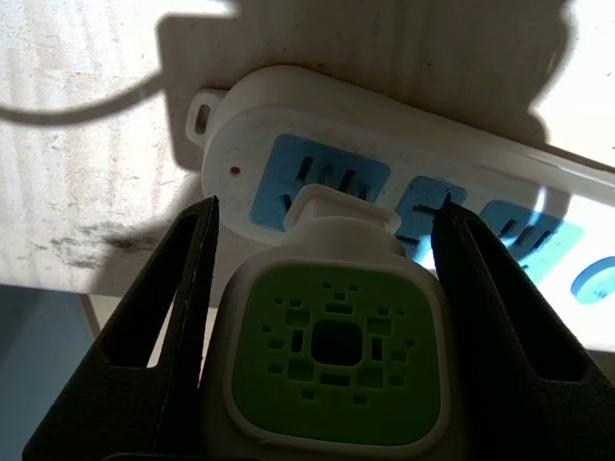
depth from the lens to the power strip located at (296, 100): 0.141 m
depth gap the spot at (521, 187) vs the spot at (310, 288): 0.064 m
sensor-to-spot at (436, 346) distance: 0.086 m
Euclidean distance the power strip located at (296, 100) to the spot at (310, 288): 0.068 m
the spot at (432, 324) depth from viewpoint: 0.089 m
